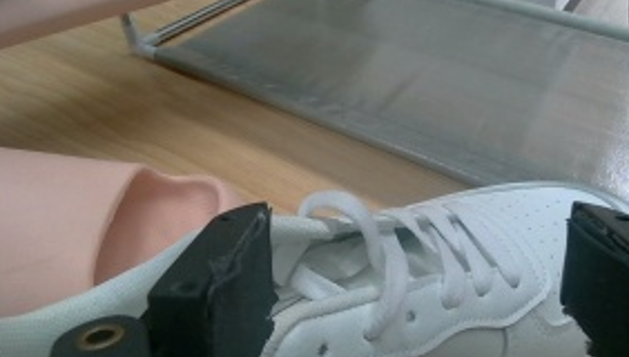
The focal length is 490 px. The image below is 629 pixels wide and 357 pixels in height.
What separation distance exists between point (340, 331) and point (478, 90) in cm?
29.4

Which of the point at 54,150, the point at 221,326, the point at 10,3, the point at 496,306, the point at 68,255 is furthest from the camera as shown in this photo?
the point at 54,150

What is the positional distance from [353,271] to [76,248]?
0.119 meters

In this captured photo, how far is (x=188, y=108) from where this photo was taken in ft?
1.273

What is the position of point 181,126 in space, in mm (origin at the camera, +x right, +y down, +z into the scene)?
(-95, -38, 372)

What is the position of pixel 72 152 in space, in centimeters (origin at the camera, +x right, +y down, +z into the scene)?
(-16.5, -1.7, 35.9)

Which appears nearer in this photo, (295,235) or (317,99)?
(295,235)

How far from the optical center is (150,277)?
167mm

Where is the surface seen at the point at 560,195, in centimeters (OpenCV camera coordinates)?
(11.3, 0.7, 21.0)

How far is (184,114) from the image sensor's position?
383 mm

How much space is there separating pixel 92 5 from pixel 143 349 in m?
0.273

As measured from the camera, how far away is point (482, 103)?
0.357m

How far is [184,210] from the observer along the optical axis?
0.901ft

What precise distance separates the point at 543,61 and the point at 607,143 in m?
0.112

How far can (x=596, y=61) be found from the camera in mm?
386

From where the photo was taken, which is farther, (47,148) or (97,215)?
(47,148)

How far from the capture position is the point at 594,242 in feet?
0.268

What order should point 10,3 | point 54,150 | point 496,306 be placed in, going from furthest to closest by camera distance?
point 54,150
point 10,3
point 496,306

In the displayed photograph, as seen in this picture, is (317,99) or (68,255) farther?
(317,99)

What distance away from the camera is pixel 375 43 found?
0.438 meters

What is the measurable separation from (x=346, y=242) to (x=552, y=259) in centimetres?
7.9

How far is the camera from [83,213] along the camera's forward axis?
8.86 inches

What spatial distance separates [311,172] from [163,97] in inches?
6.07
